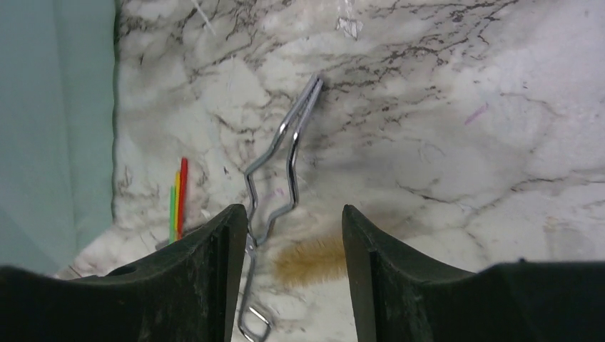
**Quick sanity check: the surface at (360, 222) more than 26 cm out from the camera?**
No

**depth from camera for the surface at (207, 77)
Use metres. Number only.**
0.174

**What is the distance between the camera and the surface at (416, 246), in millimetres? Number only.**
169

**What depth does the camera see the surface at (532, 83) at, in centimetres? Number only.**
11.8

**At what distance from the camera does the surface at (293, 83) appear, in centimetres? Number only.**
15.6

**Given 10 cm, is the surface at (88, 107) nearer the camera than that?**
No

